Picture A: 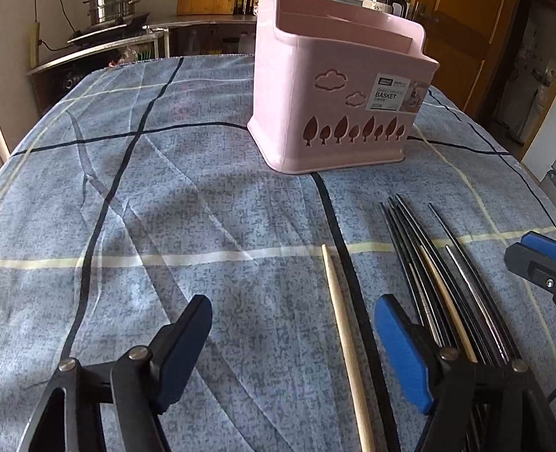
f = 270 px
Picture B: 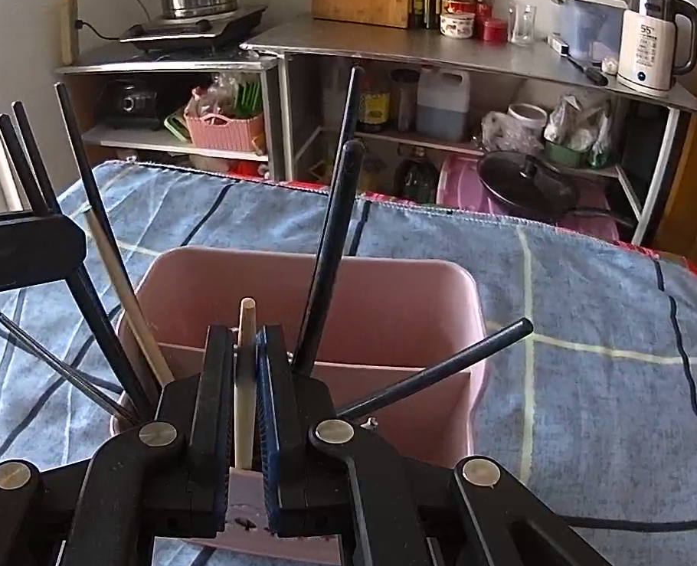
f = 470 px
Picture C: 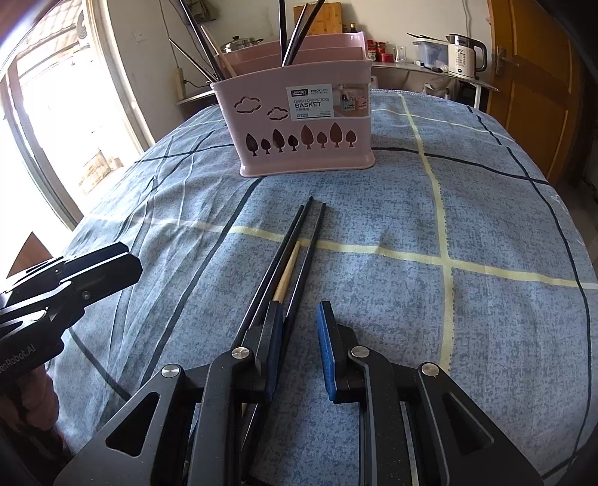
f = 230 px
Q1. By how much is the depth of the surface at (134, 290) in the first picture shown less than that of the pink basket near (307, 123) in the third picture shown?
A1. 0.056 m

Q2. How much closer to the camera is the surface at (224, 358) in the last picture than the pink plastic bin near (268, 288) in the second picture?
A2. 0.151 m

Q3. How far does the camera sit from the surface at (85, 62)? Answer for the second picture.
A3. 1.134 m

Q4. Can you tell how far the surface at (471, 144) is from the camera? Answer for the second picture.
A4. 1.361 m

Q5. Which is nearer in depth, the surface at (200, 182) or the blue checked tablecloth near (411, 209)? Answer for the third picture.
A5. The blue checked tablecloth near (411, 209)

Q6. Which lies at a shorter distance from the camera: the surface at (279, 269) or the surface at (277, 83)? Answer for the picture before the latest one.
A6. The surface at (279, 269)

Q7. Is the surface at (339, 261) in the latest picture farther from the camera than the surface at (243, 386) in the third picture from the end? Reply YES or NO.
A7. YES

